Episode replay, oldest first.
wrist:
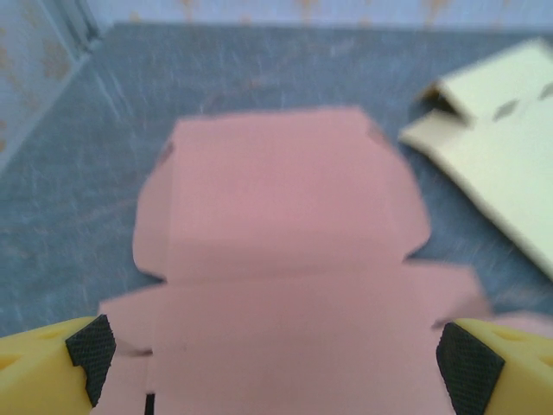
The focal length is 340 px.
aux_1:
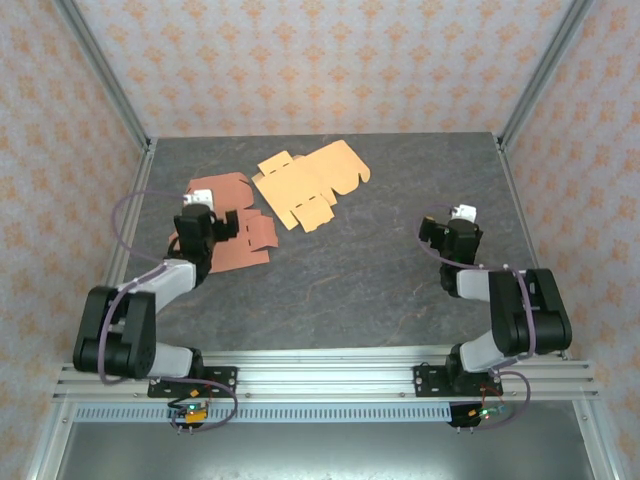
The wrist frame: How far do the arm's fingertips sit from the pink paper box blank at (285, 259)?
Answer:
120 mm
